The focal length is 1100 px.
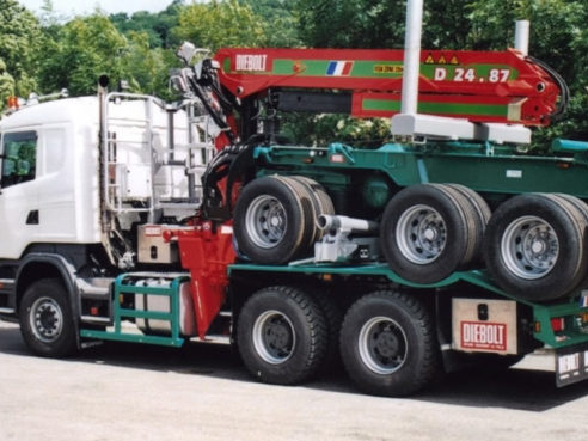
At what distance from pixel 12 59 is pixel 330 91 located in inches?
1775

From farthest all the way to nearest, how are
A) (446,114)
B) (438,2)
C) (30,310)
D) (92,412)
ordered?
(438,2) → (30,310) → (446,114) → (92,412)

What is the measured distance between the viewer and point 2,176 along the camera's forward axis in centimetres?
1416

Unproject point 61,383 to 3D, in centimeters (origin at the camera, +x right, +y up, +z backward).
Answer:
(-246, -172, -1172)

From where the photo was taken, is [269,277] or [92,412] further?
[269,277]

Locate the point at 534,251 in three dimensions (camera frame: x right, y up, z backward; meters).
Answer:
(2.17, -0.28, -9.86)

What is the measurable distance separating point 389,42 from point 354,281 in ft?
30.3

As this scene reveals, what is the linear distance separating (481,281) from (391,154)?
1745 mm

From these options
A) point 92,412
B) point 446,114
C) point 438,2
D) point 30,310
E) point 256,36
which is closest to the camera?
point 92,412

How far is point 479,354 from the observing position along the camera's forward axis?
36.2 feet

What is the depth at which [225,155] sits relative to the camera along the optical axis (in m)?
12.5

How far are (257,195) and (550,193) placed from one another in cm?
310

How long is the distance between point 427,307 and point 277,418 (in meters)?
1.94

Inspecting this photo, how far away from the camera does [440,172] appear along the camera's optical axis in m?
10.8

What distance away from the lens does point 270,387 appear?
11393 millimetres

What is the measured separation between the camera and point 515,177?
10281mm

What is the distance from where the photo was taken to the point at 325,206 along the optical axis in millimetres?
11331

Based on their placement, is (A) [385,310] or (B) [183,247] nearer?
(A) [385,310]

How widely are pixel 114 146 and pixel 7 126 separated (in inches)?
66.2

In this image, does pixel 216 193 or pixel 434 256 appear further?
pixel 216 193

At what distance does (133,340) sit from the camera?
1291cm

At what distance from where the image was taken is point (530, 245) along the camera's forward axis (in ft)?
32.4

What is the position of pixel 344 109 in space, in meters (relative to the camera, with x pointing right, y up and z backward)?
(0.58, 1.26, -12.44)
